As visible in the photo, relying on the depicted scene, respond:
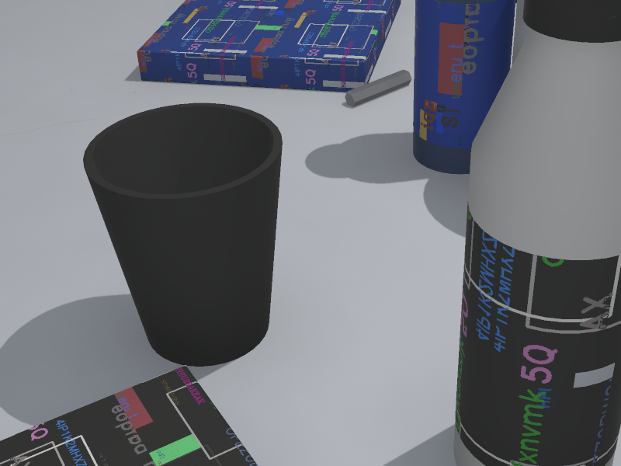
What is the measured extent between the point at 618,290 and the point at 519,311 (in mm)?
26

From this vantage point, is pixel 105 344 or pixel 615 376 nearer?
pixel 615 376

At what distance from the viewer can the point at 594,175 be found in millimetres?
218

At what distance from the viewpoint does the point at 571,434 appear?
0.862ft

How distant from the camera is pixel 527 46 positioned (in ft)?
0.731

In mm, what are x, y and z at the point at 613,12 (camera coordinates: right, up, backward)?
(67, 49, -203)

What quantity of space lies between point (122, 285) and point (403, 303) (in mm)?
120

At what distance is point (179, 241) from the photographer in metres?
0.305

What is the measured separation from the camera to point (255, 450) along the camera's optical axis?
311 millimetres

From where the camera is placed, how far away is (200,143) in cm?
35.5

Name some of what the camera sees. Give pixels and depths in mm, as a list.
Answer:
- cup (197, 237): 305 mm

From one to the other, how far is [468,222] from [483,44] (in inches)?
7.50

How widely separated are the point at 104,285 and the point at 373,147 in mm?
167

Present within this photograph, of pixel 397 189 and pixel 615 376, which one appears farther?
pixel 397 189

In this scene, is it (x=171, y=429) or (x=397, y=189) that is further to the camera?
(x=397, y=189)

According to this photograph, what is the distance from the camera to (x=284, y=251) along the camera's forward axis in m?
0.408

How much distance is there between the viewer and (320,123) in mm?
509

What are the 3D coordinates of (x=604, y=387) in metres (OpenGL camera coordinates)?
(0.082, -0.043, -0.256)
